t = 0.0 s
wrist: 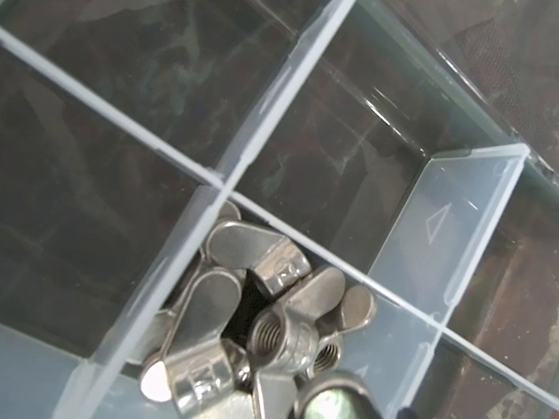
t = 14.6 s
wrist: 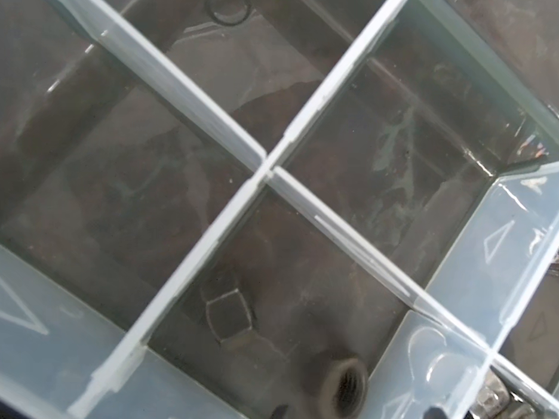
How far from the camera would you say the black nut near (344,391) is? Depth: 0.147 metres.
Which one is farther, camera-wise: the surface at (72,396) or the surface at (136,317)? The surface at (136,317) lies farther out.
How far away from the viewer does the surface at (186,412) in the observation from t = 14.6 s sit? Depth: 0.121 metres.
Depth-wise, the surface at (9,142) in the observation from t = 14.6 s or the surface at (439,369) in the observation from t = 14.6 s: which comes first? Closer: the surface at (439,369) in the observation from t = 14.6 s
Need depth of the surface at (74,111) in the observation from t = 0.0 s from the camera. The surface at (74,111) in the observation from t = 0.0 s sits about 0.140 metres away.
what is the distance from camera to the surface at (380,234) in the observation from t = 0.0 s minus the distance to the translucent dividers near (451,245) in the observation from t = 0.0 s by 0.041 metres
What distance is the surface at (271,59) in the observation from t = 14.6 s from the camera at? The surface at (271,59) in the observation from t = 14.6 s sits about 0.149 metres away.
